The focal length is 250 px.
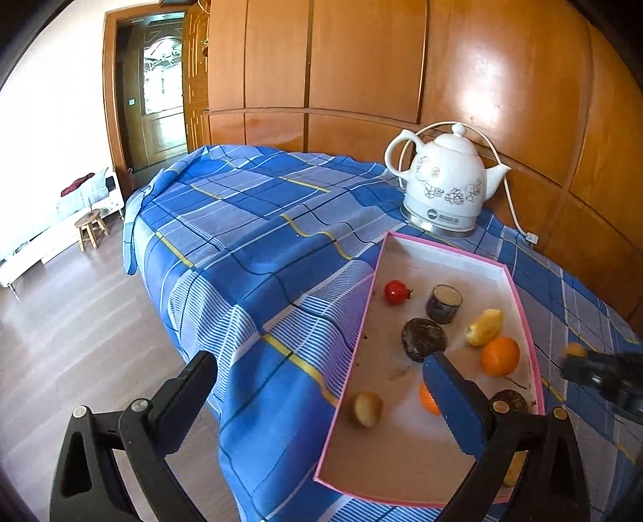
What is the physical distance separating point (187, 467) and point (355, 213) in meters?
0.782

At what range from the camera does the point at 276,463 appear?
5.24 inches

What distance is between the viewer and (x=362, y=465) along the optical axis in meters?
0.135

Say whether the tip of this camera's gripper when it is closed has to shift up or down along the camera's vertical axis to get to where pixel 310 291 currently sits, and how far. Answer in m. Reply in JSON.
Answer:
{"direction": "up", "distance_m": 0.022}

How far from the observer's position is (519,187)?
0.382 meters

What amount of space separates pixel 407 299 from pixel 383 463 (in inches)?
6.83

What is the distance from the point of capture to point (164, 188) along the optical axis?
20.38 inches

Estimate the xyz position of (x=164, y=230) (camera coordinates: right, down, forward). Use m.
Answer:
(-0.271, -0.086, 0.365)

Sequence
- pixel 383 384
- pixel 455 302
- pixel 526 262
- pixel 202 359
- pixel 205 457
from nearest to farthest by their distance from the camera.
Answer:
1. pixel 202 359
2. pixel 383 384
3. pixel 455 302
4. pixel 526 262
5. pixel 205 457

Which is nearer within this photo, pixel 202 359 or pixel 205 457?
pixel 202 359

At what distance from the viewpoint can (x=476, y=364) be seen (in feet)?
0.638

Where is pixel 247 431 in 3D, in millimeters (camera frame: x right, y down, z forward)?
(-58, 121, 164)

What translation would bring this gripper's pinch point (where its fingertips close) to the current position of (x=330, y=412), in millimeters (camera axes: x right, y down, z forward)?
(8, 65, 36)

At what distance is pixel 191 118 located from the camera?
1795mm

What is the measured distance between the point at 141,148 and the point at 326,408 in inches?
169.36

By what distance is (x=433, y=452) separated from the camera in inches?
5.45

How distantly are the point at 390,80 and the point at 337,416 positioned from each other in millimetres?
678

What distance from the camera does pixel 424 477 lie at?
124mm

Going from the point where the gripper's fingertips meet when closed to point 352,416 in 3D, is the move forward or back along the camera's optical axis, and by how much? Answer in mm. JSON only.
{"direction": "forward", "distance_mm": 33}

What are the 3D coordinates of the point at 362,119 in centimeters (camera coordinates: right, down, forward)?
(11.7, -44.0, 56.6)

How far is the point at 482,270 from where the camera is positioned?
290 millimetres

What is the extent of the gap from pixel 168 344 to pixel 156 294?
599 millimetres

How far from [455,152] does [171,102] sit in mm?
4403

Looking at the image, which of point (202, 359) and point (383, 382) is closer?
point (202, 359)

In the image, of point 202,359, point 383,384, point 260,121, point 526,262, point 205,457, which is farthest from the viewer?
point 260,121

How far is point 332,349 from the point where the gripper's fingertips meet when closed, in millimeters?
73

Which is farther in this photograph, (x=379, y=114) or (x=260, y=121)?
(x=260, y=121)
